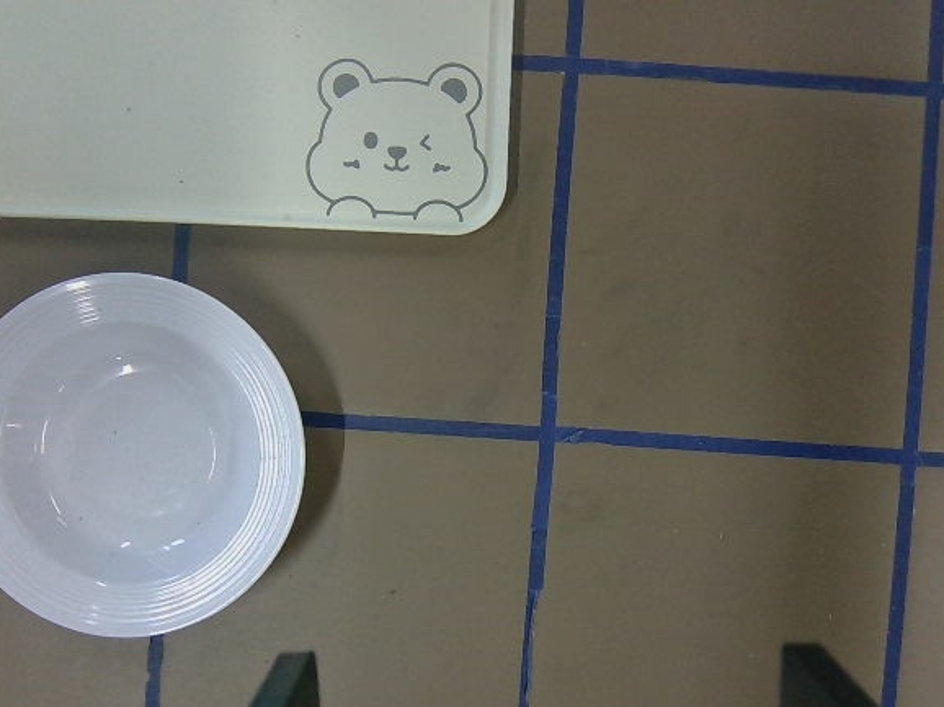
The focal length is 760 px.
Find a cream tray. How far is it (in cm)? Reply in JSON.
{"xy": [159, 115], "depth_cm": 48.9}
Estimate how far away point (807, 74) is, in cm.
49.4
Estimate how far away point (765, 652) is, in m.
0.501
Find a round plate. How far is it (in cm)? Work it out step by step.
Location: (126, 453)
Opposite edges: (133, 273), (133, 637)
Span in pixels = 637 - 273 = 364 px
Real span ≈ 22.7 cm
Depth = focal length * real span / span in pixels = 760 * 22.7 / 364 = 47.4 cm
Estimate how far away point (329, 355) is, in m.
0.495
